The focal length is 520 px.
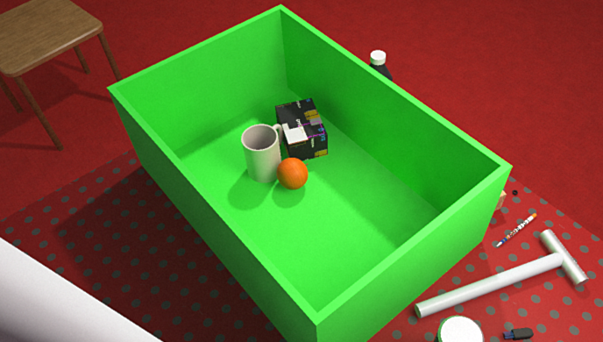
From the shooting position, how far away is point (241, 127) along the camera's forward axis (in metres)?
1.19

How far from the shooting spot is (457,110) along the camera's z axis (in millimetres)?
2464

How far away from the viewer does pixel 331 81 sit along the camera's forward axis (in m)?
1.09

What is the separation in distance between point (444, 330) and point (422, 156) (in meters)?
0.34

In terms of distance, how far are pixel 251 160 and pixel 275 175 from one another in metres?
0.07

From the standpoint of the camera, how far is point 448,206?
0.98 meters

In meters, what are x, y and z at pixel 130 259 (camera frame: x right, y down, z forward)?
(-0.321, 0.165, 0.988)

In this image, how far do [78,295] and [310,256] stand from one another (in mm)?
614

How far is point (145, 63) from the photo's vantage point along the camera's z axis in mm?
2804

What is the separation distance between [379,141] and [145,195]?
0.49 metres

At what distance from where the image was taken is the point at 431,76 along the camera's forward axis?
262.6 centimetres

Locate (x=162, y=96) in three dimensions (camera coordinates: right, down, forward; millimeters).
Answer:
(-275, -147, 1046)

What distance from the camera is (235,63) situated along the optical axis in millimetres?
1116

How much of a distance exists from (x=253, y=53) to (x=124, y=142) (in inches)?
58.72

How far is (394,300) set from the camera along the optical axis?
82.1cm

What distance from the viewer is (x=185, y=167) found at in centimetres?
83.3

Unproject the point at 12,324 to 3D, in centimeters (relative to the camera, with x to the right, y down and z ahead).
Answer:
(-18.0, 9.6, 33.1)
